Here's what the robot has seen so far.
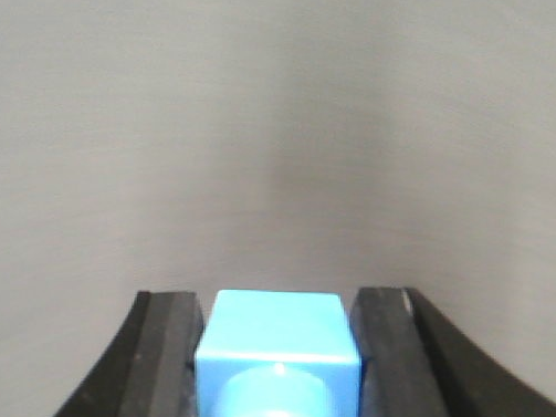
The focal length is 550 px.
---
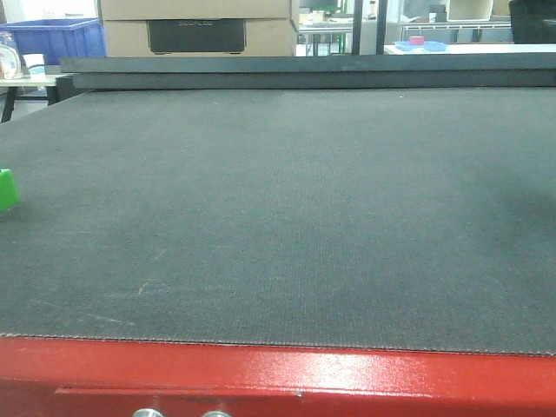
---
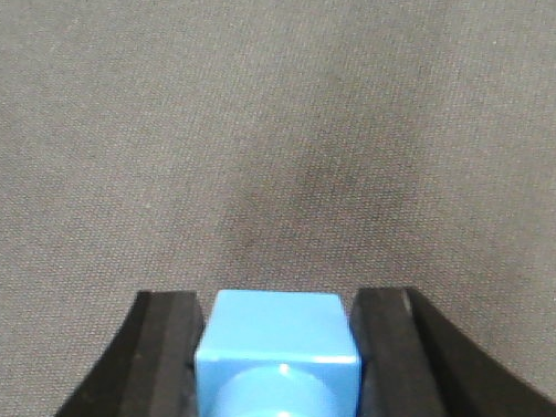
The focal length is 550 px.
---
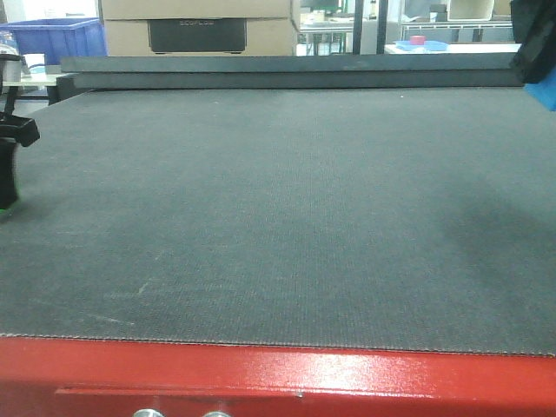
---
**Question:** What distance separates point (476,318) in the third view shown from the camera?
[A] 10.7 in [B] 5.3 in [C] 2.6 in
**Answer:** [A]

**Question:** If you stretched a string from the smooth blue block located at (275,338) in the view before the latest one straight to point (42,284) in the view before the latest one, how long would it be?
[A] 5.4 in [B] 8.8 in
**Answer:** [B]

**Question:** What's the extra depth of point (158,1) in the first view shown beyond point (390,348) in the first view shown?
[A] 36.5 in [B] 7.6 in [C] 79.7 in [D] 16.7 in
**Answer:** [B]

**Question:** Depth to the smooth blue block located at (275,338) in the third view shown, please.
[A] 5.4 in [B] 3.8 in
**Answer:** [B]

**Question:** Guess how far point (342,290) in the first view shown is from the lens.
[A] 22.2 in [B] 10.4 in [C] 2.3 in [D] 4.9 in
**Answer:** [B]

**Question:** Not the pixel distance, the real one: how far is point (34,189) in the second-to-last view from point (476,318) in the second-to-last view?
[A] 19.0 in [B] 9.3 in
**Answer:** [B]

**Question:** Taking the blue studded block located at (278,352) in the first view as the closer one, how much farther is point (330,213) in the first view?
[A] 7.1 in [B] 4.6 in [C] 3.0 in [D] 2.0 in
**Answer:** [A]

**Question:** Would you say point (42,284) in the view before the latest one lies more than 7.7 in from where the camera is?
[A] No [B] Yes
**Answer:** [B]

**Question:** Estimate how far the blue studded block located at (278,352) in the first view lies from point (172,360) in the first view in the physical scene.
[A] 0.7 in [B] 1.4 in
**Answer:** [A]

